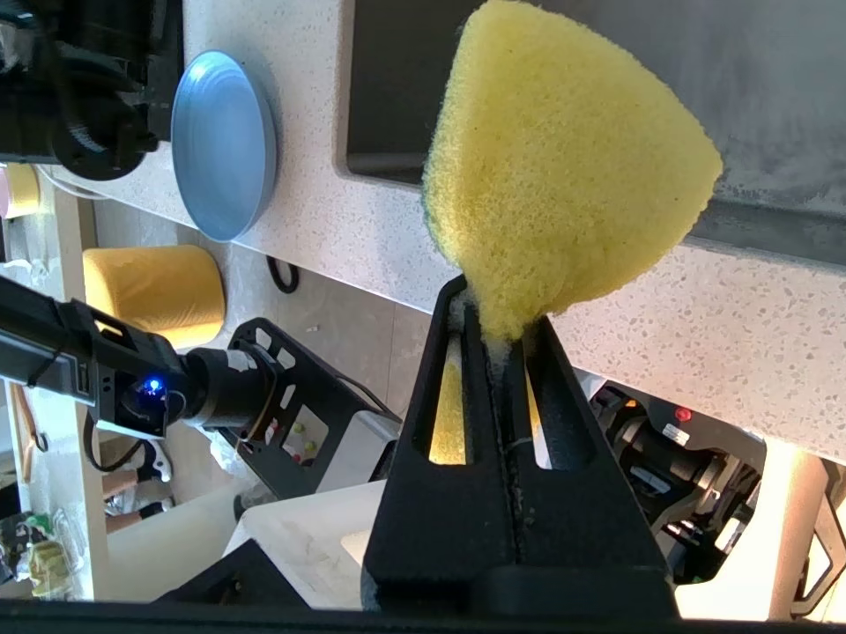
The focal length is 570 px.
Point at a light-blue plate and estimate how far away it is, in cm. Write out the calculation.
Position in the image: (225, 155)
Edges: (214, 50), (232, 238)
Apparent size = sqrt((232 - 214)^2 + (238 - 50)^2) = 189 px
Real size: about 19.4 cm
Depth = focal length * real size / apparent size = 570 * 19.4 / 189 = 58.5 cm
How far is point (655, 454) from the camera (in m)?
1.04
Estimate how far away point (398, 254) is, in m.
0.49
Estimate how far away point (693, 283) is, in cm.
33.3
